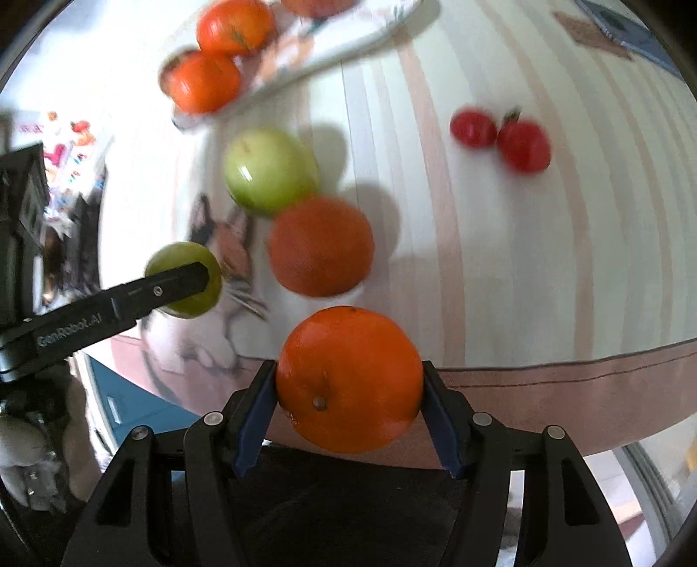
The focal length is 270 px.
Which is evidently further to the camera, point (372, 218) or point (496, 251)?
point (372, 218)

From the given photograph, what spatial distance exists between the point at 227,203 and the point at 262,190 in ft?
0.292

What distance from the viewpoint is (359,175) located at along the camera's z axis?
0.513ft

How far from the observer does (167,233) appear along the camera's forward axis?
9.91 inches

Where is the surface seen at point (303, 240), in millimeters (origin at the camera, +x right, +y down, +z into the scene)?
(-21, -27, 125)

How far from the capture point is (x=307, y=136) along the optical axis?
0.553ft

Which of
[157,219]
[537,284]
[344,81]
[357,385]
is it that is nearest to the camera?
[357,385]

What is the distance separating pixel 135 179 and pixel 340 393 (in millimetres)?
450

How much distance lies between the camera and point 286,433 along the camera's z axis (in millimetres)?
206

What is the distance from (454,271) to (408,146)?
3.16 inches

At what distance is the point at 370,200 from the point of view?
15.6 centimetres

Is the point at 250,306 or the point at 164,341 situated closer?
the point at 250,306

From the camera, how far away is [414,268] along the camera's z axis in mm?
149

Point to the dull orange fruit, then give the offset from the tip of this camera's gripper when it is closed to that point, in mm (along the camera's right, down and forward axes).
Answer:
(320, 246), offset (-14, -60, -4)

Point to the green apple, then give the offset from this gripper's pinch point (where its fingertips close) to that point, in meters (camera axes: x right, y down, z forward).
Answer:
[270,170], offset (-0.043, -0.105, 0.002)

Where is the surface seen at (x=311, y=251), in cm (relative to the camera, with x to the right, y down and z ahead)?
(-1.7, -2.1, 12.6)

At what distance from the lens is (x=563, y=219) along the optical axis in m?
0.110

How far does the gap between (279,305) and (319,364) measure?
0.108m

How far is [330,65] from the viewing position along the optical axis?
0.155m
